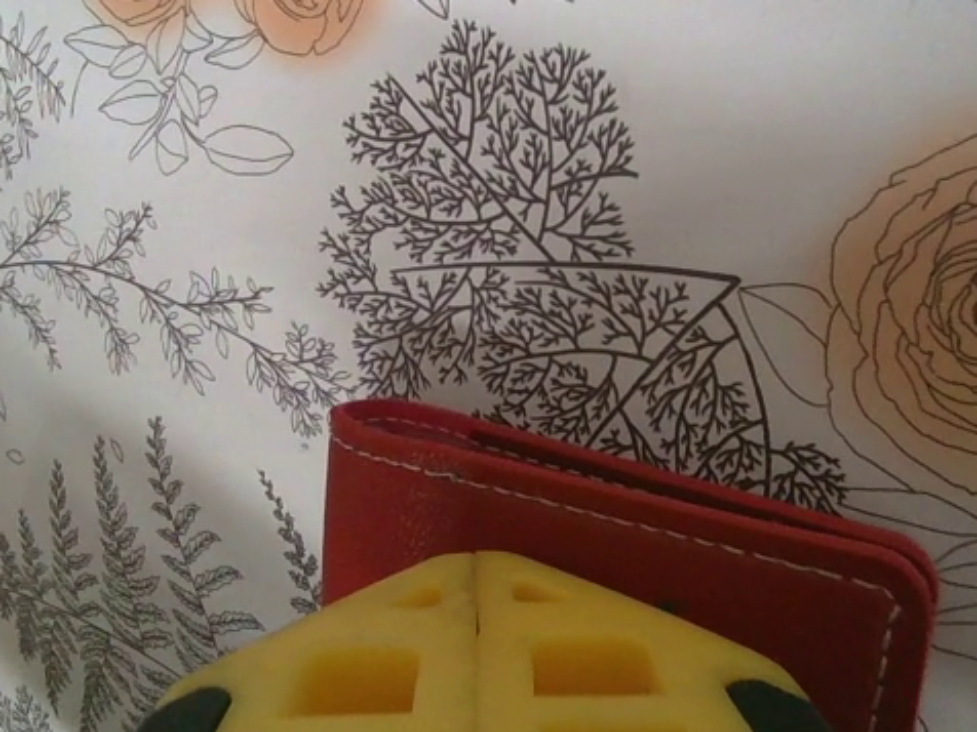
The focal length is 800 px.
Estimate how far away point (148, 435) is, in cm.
15.5
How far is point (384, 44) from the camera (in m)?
0.12
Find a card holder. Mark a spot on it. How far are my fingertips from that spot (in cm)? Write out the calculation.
Where the fingertips would meet: pixel (475, 591), depth ≈ 9.3 cm
Card holder: pixel (624, 513), depth ≈ 8.8 cm
Forward = object depth − fingertip depth = 8.8 − 9.3 = -0.5 cm
Right of the fingertips ≈ 1.6 cm
Down from the fingertips ≈ -1.1 cm
Straight-line distance = √(forward² + right² + down²) = √((-0.5)² + 1.6² + (-1.1)²) = 2.0 cm
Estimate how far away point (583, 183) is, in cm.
10.3
